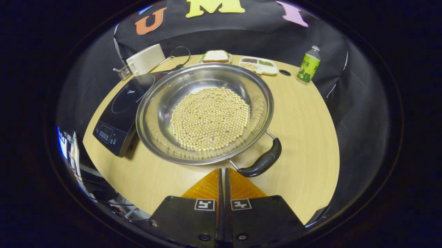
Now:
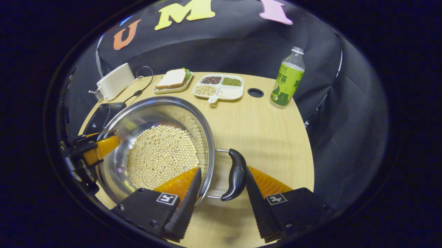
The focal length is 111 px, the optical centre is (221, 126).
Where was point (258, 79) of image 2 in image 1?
[283, 64]
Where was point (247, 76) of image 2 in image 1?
[275, 61]
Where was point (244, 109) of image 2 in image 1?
[280, 81]
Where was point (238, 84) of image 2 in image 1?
[272, 65]
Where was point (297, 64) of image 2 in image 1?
[315, 56]
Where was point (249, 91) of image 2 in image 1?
[280, 71]
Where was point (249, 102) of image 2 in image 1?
[283, 78]
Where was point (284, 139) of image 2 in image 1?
[310, 103]
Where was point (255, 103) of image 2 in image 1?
[286, 78]
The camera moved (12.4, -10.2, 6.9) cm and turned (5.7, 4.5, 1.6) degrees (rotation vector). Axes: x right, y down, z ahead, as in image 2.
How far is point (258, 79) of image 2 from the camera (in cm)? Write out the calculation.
Match in image 1: (283, 64)
Lens distortion: too large to triangulate
Depth ≈ 41.7 cm
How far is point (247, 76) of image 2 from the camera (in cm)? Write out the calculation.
Match in image 1: (275, 61)
Lens distortion: too large to triangulate
Depth ≈ 42.5 cm
